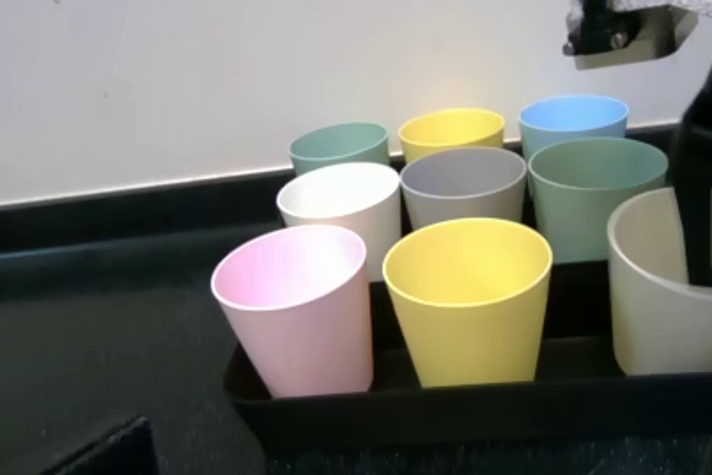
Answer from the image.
1. Depth-wise, which is further back, the black tray at (498, 415) or the cream cup at (689, 302)?
the black tray
2. Could you tell me whether the pink cup at (296, 309) would fit into a gap 10 centimetres wide? (yes/no)
yes
3. Say how far the black tray at (498, 415) is from the cream cup at (689, 302).
around 9.7 centimetres
4. Along the viewing direction, how far away is the pink cup at (296, 309)?
around 24.9 centimetres
